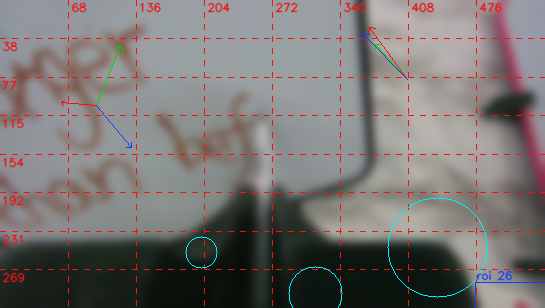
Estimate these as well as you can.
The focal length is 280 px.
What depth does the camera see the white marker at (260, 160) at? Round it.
0.16m.
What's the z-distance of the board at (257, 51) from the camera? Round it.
0.17m.
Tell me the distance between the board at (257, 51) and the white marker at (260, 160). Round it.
0.07m.
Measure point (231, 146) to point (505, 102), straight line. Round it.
0.26m.
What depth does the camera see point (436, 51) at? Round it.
0.32m.
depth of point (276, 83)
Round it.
0.19m.
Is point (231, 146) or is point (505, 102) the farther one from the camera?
Point (505, 102).
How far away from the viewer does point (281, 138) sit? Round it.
0.21m.
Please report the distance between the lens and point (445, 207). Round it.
0.26m.
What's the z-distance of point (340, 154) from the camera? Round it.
0.23m.
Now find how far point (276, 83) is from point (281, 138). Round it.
0.04m.
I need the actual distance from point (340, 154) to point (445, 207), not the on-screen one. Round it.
0.13m.
